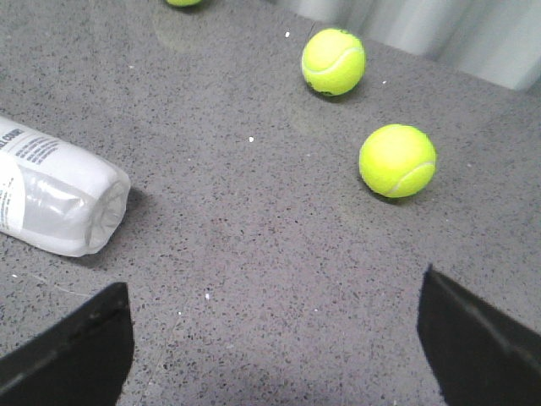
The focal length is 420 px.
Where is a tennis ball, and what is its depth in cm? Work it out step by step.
Pixel: (397, 156)
Opposite edges: (359, 161), (435, 161)
Apparent span = 435 - 359 = 76 px
Physical span ≈ 6.5 cm
Depth = focal length × physical span / apparent span = 420 × 6.5 / 76 = 35.9 cm
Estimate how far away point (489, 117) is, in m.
0.507
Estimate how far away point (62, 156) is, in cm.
27.6
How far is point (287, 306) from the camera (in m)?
0.321
